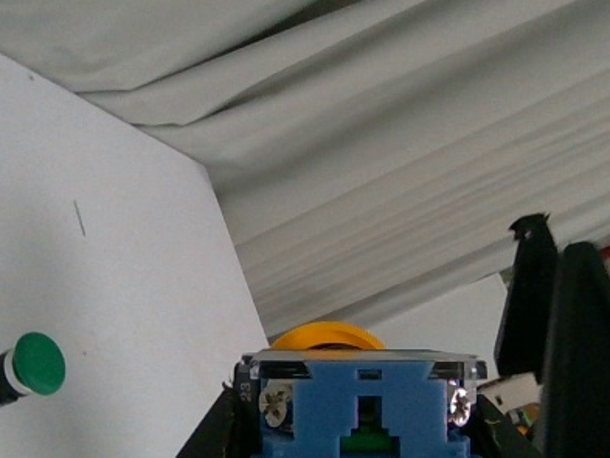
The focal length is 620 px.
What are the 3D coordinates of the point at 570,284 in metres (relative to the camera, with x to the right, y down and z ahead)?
(0.073, 0.016, 0.172)

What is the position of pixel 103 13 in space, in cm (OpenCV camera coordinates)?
(-18.1, -19.3, 55.9)

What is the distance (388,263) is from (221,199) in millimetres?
499

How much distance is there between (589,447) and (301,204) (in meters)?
0.85

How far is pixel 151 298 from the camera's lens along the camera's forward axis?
648 mm

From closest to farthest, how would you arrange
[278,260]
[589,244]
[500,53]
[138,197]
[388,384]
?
1. [388,384]
2. [589,244]
3. [138,197]
4. [500,53]
5. [278,260]

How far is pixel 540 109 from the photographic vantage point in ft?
3.43

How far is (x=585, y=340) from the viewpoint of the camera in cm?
16.8

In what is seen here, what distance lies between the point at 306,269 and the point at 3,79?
0.77m

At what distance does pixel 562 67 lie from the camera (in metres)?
0.91

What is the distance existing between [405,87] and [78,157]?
0.46 m

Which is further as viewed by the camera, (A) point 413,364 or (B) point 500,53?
(B) point 500,53

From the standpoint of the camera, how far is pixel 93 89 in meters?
0.67

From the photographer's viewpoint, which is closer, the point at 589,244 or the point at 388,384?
the point at 388,384

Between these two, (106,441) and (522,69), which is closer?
(106,441)

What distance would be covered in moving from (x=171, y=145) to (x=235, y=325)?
0.26 meters

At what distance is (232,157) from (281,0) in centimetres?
32.3

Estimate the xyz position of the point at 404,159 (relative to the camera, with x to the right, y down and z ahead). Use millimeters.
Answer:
(154, -108, 974)

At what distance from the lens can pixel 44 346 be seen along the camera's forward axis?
14.13 inches

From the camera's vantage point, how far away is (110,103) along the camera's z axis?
0.70 m

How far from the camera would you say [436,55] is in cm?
76.9

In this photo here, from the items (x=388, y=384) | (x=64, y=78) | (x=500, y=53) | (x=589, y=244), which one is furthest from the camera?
(x=500, y=53)

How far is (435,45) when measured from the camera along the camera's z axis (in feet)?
2.48
